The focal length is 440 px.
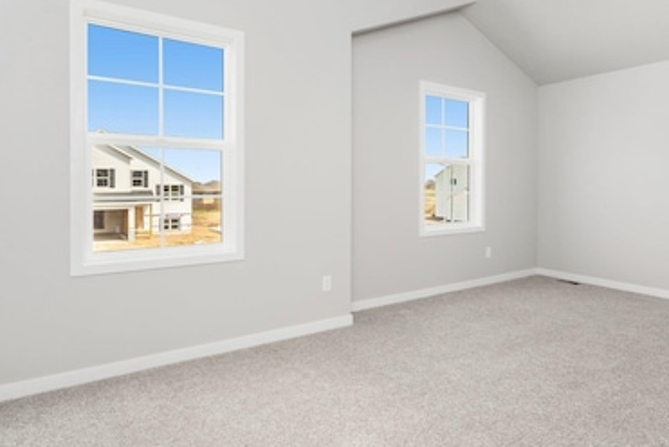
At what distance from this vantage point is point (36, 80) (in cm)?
263

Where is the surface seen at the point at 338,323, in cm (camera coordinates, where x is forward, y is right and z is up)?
(374, 7, -80)

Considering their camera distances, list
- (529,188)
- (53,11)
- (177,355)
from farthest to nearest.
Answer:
(529,188), (177,355), (53,11)

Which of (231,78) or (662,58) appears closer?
(231,78)

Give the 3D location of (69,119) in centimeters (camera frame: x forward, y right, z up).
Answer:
(271, -148, 61)

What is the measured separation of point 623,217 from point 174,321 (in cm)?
458

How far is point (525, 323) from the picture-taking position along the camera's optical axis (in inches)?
144

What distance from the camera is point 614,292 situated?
14.8 feet

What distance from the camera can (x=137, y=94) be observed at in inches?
119

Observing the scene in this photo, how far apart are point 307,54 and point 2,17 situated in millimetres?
1806

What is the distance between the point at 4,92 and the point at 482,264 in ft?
14.6

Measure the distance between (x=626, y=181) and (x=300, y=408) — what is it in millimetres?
4269

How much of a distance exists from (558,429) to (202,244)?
8.17ft

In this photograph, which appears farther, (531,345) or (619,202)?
(619,202)

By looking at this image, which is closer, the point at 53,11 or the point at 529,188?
the point at 53,11

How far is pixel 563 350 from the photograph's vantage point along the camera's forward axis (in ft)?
9.99

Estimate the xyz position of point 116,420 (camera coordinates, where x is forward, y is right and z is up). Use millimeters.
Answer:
(2440, -1038, -953)

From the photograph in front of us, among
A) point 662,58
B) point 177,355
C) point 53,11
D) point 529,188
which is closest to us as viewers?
point 53,11

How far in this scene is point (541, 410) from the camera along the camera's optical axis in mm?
2282

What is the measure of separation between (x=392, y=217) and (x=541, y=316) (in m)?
1.64

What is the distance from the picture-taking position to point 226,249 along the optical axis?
131 inches

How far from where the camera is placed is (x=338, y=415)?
2363 millimetres

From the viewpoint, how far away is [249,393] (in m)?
2.65
